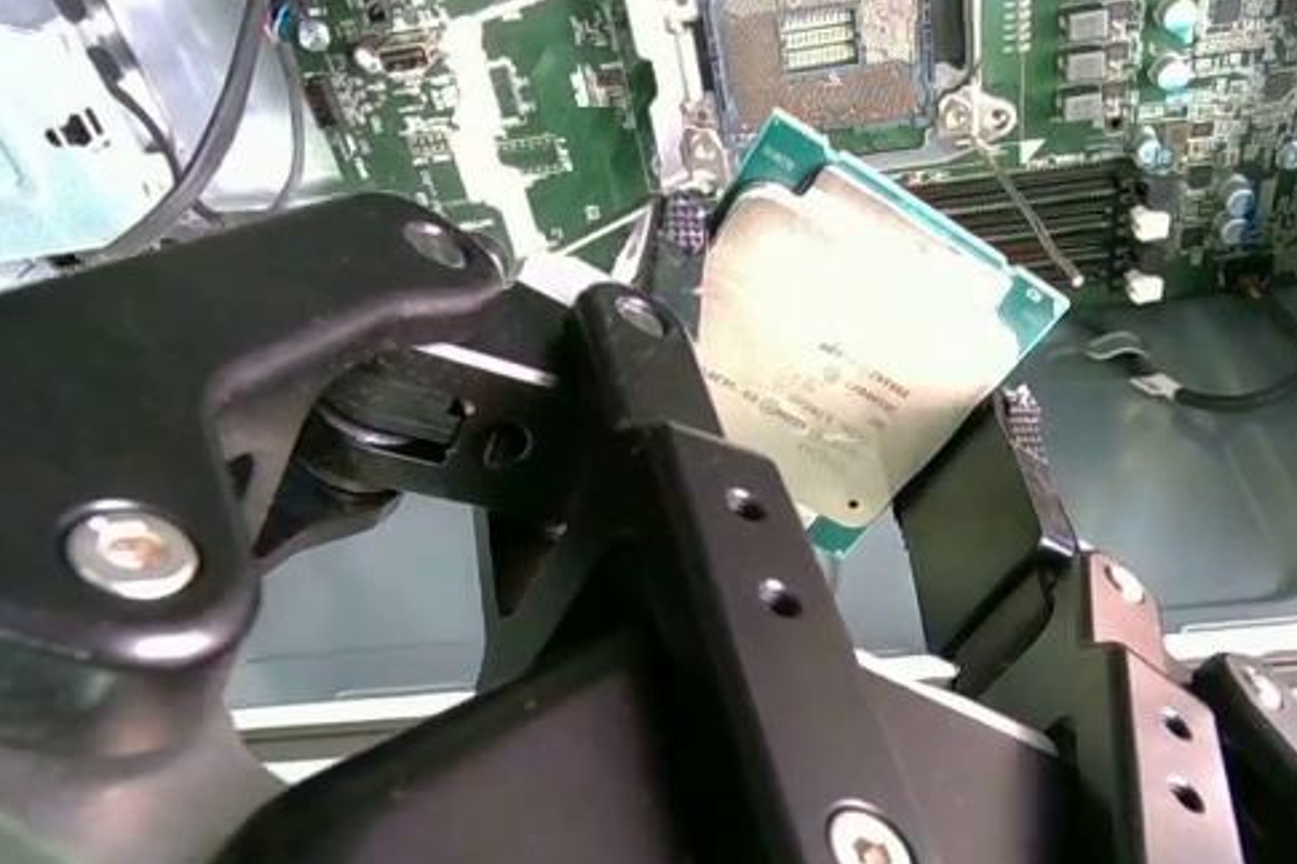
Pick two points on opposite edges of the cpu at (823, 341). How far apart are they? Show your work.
Real size ≈ 4.3 cm
Opposite edges: (704, 260), (952, 429)
Size in pixels = √((952 − 704)² + (429 − 260)²) = 300 px
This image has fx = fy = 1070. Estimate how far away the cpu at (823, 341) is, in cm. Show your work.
Depth = focal length × real size ÷ size in pixels = 1070 × 4.3 ÷ 300 = 15.3 cm
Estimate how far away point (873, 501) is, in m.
0.161
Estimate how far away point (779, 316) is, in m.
0.146
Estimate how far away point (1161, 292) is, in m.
0.327
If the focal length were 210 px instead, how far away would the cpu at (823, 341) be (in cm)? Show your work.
Depth = focal length × real size ÷ size in pixels = 210 × 4.3 ÷ 300 = 3.0 cm
